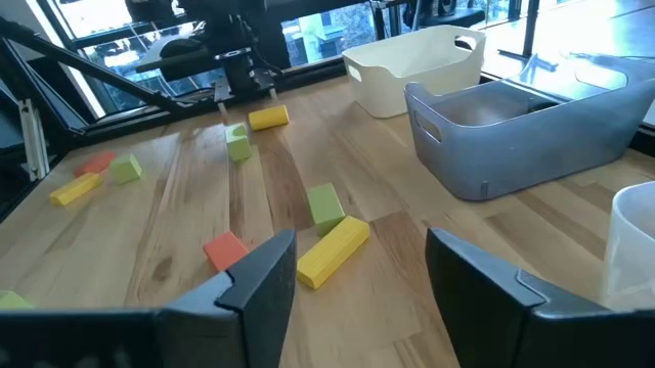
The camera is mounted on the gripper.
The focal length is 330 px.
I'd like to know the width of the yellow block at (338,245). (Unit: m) Width-wise, the yellow block at (338,245) comes in at 0.026m.
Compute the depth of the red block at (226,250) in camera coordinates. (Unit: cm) The red block at (226,250) lies at roughly 29.7cm from the camera.
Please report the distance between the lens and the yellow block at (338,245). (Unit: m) The camera is separated from the yellow block at (338,245) by 0.280m.
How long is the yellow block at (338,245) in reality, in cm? Judging from the image, the yellow block at (338,245) is about 7.5cm long.
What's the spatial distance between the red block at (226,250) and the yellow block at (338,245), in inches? Measured in 3D, the distance from the red block at (226,250) to the yellow block at (338,245) is 4.0in.
